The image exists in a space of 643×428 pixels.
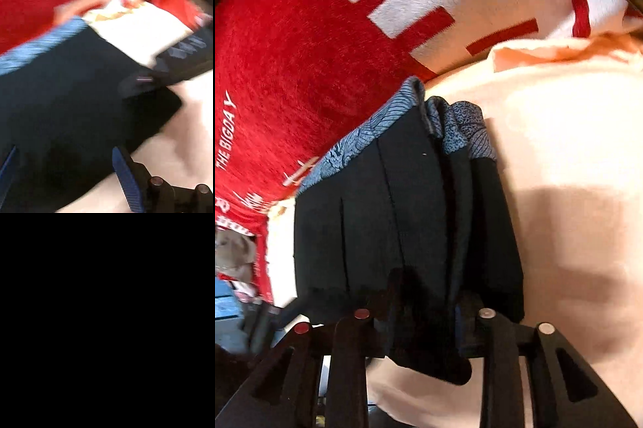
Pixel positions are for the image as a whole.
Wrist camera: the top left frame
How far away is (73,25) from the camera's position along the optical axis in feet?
0.82

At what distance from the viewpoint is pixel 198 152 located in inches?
8.71

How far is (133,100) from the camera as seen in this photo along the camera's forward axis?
0.22 meters

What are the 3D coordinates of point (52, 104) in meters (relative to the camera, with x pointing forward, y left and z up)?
(0.196, 0.064, 0.002)

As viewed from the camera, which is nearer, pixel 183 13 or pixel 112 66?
pixel 112 66

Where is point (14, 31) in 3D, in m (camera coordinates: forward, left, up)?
(0.201, 0.127, 0.110)

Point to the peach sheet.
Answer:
(201,162)

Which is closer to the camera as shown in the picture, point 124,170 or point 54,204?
point 124,170

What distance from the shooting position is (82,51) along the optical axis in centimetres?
23.2

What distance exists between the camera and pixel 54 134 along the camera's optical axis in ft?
0.60

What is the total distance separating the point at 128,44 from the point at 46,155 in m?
0.21

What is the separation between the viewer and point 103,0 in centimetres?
27.8

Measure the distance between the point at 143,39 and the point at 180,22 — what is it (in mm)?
142

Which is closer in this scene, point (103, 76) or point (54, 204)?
point (54, 204)

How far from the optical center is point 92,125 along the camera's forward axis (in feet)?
0.65

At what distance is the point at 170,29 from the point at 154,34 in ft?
0.17

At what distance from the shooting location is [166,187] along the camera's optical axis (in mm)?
76

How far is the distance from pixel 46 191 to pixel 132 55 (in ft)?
0.75
